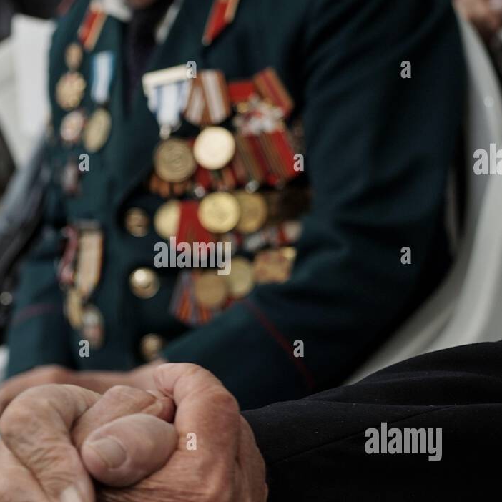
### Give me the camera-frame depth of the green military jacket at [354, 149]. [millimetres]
1398 mm

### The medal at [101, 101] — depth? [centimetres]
158.7 cm

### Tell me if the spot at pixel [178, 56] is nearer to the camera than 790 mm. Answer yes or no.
no

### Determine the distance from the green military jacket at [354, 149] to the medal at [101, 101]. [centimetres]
28.5 cm

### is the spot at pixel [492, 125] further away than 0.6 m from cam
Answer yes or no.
yes

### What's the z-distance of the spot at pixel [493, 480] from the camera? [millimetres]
1054 mm

